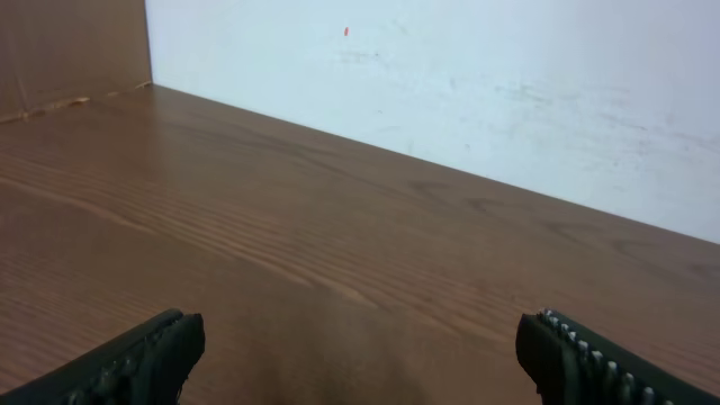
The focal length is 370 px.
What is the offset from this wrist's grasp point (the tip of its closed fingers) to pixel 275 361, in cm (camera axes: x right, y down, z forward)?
(-6.2, 8.1, 16.7)

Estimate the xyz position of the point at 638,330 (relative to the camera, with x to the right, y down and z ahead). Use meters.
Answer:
(0.279, 0.129, 0.366)

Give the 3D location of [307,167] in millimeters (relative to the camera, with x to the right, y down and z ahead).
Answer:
(-78, -51, 518)

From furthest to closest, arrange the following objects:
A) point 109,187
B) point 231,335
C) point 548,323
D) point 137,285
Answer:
1. point 109,187
2. point 137,285
3. point 231,335
4. point 548,323

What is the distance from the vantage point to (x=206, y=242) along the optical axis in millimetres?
350

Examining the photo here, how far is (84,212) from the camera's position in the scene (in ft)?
1.16

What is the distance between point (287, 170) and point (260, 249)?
166 mm

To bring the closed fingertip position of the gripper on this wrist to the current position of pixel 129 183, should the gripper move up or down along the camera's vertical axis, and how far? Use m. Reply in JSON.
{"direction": "up", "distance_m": 0.055}

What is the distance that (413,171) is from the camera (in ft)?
1.88

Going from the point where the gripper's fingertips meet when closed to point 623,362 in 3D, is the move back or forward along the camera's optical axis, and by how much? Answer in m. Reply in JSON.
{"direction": "back", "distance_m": 0.028}

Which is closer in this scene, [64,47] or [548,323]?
[548,323]

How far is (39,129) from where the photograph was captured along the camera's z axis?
1.517 feet

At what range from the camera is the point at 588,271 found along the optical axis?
43.5 cm

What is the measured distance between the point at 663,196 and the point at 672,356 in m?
0.31

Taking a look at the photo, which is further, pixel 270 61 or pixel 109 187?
pixel 270 61

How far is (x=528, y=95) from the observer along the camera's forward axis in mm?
536

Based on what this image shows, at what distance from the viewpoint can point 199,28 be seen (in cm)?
60.6

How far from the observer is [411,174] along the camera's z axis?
0.56 meters

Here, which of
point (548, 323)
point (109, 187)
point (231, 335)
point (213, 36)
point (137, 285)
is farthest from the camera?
point (213, 36)

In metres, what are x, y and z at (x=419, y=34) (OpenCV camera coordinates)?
(0.082, -0.247, 0.533)

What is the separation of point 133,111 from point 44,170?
0.637 feet

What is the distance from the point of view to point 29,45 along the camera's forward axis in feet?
1.53

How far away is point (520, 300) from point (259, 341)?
255 mm

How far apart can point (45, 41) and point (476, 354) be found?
0.65 m

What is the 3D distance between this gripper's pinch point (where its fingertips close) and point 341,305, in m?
0.23

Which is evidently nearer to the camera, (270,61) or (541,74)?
(541,74)

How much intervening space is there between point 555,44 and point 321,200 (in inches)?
15.19
